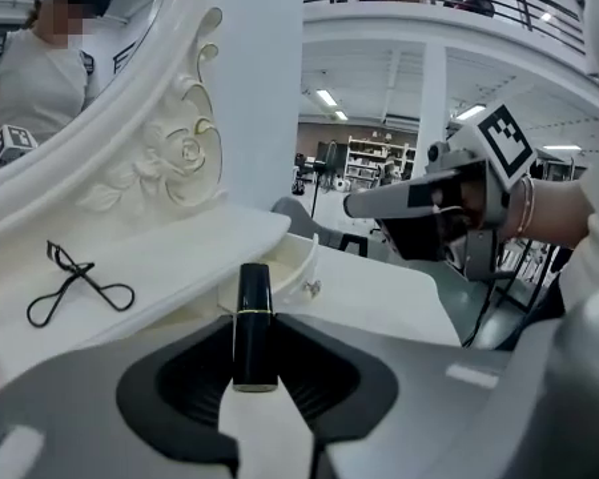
Input: Please report how much more distance separates the camera from the point at (305, 67) than from the point at (270, 226).
(1) 2.53 m (2) 1.70 m (3) 1.15 m (4) 3.75 m
Output: (1) 2.53 m
Input: How much distance lies between the point at (270, 226) and the point at (196, 306), point to point?
(1) 0.15 m (2) 0.11 m
Output: (1) 0.15 m
Input: How far is the point at (305, 68) from where the picture was taken?
(1) 5.08 m (2) 16.01 m (3) 9.02 m (4) 2.86 m
Output: (4) 2.86 m
Input: Estimate how far from the lens the point at (196, 306) is.
(1) 0.22 m (2) 0.15 m
Output: (1) 0.22 m
Input: depth from camera for the point at (147, 256)
(1) 0.12 m (2) 0.36 m (3) 0.25 m (4) 0.17 m
Output: (4) 0.17 m
